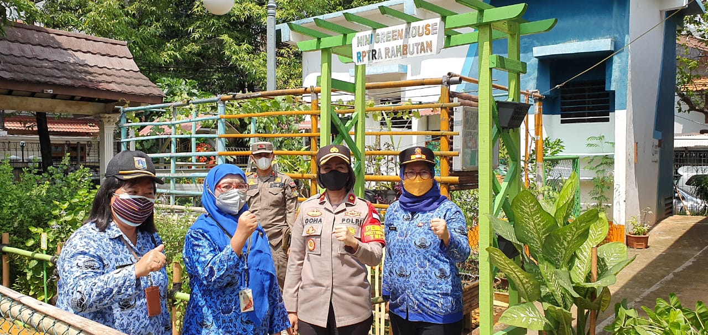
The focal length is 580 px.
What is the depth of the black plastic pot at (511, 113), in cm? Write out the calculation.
Edges: (496, 105), (530, 105)
Actual size ≈ 23.5 cm
Size in pixels = 530 - 496 = 34 px
Depth = focal length * actual size / size in pixels = 580 * 23.5 / 34 = 400.9 cm
